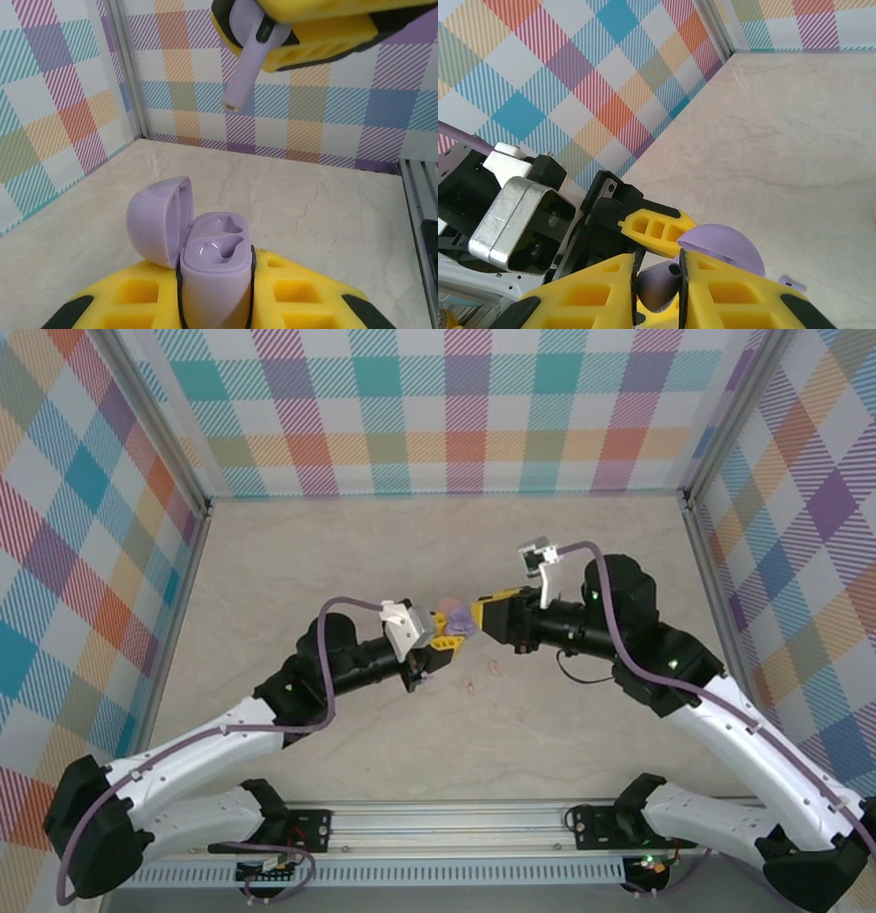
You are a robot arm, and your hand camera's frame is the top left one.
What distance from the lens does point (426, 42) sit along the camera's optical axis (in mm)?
502

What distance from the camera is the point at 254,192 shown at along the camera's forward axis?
0.569 m

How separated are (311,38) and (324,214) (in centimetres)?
47.1

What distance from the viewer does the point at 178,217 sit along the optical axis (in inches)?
3.24

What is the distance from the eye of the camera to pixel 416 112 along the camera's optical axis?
0.566 meters

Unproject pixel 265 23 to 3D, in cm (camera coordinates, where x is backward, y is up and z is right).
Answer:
(-6.1, 3.2, 1.1)

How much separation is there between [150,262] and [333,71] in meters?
0.635

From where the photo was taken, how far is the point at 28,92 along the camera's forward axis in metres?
0.565

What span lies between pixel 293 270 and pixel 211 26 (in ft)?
2.264

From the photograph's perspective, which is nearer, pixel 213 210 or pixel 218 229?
pixel 218 229

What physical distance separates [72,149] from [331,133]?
0.653m

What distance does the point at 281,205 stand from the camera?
530 mm

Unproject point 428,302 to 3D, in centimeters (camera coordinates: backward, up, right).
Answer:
(-35.0, -18.0, 27.9)

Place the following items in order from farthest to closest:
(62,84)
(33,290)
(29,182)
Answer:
(62,84)
(29,182)
(33,290)

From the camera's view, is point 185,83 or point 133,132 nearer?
point 185,83

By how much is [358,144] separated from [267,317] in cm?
69.0

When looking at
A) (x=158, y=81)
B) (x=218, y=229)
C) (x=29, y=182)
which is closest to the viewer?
(x=218, y=229)

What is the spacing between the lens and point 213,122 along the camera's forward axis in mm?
797

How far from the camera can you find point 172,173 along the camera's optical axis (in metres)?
0.664

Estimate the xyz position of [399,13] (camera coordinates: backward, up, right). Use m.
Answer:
(-0.104, 0.059, 0.072)

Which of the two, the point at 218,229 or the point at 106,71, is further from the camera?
the point at 106,71

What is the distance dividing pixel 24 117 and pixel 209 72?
444 millimetres

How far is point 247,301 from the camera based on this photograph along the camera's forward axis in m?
0.070
